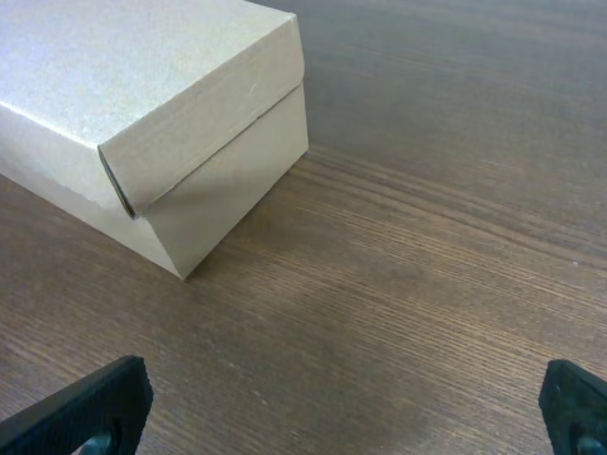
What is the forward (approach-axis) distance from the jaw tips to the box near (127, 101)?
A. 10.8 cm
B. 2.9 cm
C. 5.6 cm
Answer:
A
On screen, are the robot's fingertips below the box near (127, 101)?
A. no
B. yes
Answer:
B
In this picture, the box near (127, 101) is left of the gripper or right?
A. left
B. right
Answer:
A
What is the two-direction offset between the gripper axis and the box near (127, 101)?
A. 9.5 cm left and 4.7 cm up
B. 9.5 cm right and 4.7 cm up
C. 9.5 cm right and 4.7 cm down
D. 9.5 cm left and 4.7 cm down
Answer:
A
